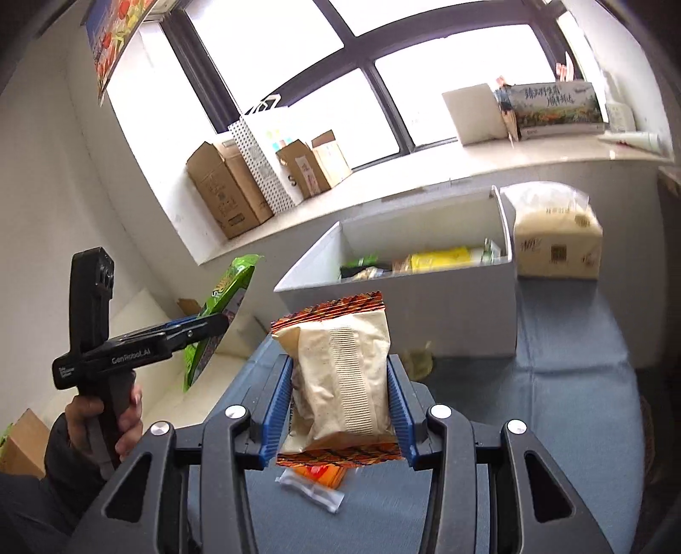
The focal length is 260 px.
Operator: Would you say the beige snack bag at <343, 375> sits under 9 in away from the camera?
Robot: Yep.
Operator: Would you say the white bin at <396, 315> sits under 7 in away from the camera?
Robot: Nope.
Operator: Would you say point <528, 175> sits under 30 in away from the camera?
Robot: Yep.
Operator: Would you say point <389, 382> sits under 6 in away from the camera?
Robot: Yep.
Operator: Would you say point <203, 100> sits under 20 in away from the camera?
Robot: Nope.
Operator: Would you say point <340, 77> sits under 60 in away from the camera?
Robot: Yep.
